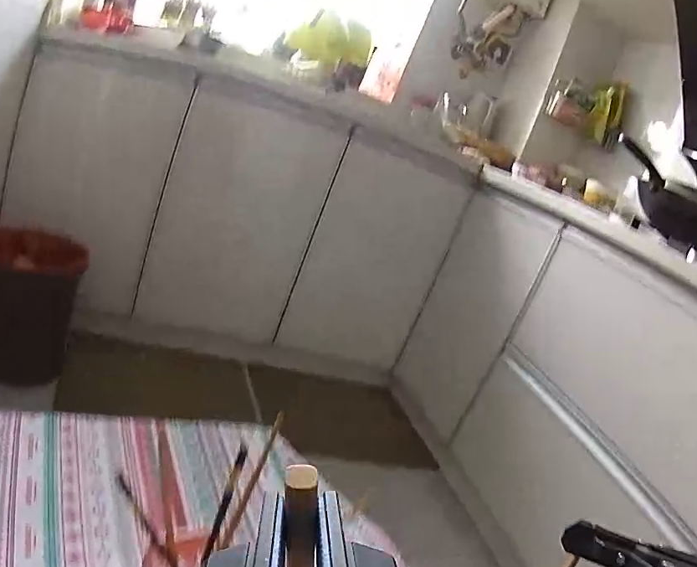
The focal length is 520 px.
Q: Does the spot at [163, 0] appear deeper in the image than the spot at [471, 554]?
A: Yes.
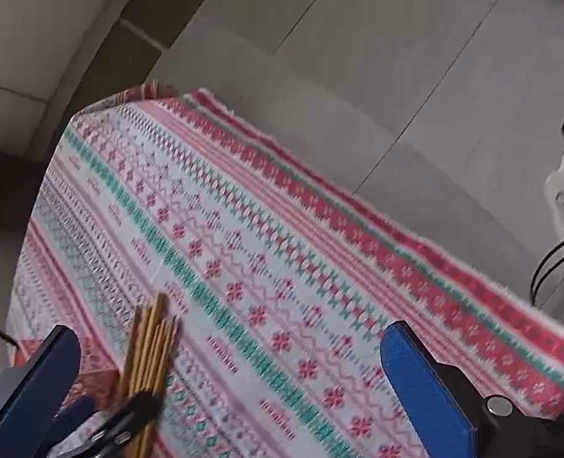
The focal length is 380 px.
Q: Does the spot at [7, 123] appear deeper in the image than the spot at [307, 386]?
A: Yes.
